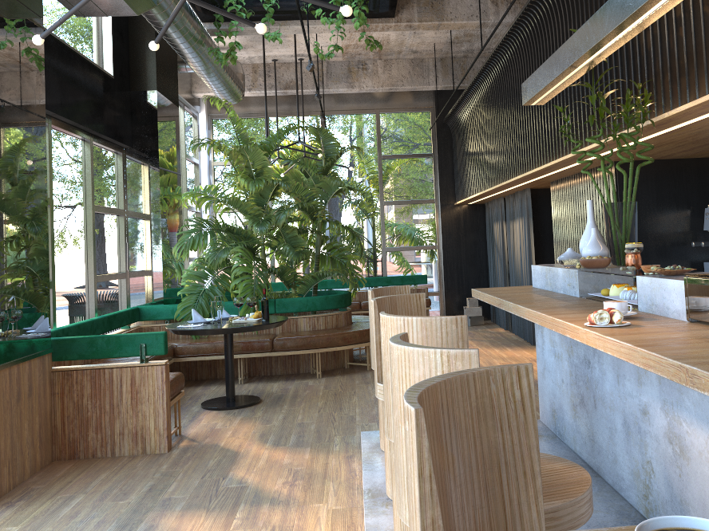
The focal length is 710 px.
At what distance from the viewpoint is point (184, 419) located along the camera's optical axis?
620 cm

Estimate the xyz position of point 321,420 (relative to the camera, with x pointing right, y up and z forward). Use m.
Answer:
(-0.26, -1.24, 5.85)

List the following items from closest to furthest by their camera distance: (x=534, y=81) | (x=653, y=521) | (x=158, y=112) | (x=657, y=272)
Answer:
(x=653, y=521), (x=657, y=272), (x=534, y=81), (x=158, y=112)

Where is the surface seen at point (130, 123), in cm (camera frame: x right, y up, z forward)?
(-252, 161, 810)

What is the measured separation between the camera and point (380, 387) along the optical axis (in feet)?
11.5

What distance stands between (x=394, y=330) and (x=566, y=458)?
6.10 feet

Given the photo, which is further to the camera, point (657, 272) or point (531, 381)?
point (657, 272)

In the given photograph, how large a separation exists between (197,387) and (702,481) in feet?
19.2

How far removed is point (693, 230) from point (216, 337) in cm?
496

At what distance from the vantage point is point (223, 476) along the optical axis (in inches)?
180

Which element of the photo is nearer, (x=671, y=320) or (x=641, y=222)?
(x=671, y=320)

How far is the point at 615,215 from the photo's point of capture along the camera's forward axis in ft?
13.1

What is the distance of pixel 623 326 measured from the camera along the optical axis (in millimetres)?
2526

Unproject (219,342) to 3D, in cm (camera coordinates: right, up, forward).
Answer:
(-140, -79, 759)

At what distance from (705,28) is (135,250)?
21.2 feet

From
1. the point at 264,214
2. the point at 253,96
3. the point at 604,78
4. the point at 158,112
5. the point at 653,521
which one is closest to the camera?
the point at 653,521

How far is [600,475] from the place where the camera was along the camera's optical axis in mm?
3658

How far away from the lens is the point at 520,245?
9505mm

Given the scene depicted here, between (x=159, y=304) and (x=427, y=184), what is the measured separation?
18.9ft

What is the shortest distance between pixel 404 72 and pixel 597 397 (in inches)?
344

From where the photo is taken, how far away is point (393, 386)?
199 cm

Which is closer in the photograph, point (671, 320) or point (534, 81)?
point (671, 320)

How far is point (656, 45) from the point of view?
13.1 ft
